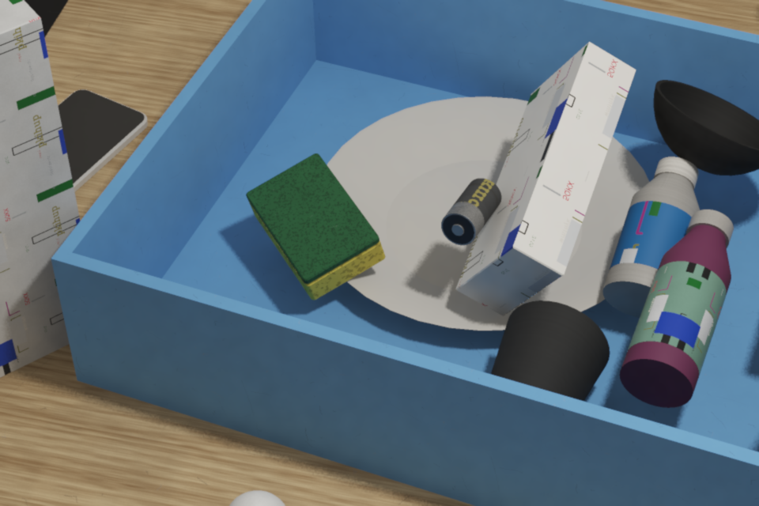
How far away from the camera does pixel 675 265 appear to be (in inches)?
45.35

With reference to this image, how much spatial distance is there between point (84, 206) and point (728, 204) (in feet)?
1.630

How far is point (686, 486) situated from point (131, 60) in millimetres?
667

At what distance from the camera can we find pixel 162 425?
1188mm

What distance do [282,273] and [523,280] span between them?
20.3 centimetres

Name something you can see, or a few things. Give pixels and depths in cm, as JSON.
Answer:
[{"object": "battery", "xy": [471, 211], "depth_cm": 118.9}]

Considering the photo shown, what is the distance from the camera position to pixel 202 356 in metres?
1.142

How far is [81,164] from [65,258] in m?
0.251

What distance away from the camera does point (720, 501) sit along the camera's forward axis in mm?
1034

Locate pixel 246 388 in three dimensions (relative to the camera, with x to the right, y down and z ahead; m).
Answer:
(-0.088, 0.090, 1.147)

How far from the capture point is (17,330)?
1.205 meters

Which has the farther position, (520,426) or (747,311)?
(747,311)

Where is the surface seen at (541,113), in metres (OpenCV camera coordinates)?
(0.117, -0.100, 1.249)

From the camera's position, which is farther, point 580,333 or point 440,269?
point 440,269

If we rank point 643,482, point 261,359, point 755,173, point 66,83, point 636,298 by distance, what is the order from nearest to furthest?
point 643,482 → point 261,359 → point 636,298 → point 755,173 → point 66,83

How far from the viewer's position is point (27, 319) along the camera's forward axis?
3.952 feet

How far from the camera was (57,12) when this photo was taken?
2979 mm

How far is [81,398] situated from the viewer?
3.961 feet
